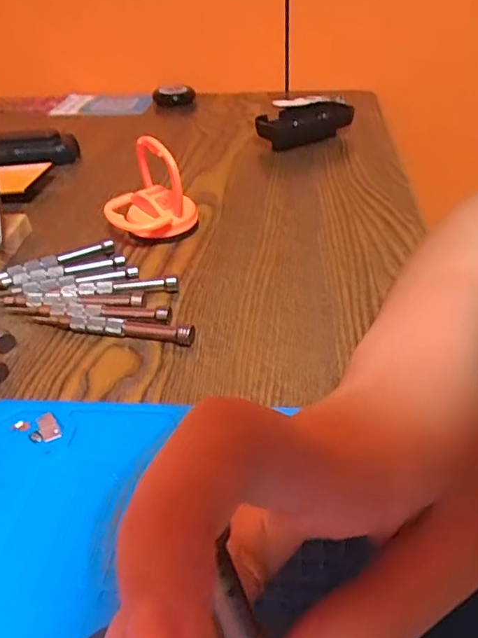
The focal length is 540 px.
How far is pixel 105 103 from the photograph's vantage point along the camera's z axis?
2.503ft

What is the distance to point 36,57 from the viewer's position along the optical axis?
3.702 ft

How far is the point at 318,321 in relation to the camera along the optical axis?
325mm

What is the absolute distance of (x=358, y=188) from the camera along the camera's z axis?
0.484 meters

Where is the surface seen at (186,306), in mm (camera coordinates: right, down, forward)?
(-33, -8, 343)

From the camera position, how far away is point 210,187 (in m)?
0.496

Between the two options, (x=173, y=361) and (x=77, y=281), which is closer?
(x=173, y=361)

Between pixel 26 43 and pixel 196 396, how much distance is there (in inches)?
42.61

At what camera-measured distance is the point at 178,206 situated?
0.409m

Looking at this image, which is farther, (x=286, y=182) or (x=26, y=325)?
(x=286, y=182)

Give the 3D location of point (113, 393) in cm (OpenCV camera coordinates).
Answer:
(-6.5, 3.9, 28.1)

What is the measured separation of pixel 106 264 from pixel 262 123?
28.2 cm

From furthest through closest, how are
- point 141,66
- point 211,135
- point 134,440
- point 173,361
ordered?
point 141,66 > point 211,135 > point 173,361 > point 134,440

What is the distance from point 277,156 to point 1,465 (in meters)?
0.430

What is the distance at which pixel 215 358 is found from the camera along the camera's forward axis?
0.300 meters

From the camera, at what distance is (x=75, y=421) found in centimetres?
26.3

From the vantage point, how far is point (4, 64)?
115.9cm

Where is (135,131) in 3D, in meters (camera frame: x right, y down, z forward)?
(-0.119, -0.216, 0.635)

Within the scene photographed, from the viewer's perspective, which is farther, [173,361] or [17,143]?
[17,143]

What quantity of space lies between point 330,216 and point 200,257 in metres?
0.118

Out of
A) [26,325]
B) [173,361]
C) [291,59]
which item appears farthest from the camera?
[291,59]

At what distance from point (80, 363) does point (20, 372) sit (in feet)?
0.105

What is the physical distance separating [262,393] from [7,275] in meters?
0.205
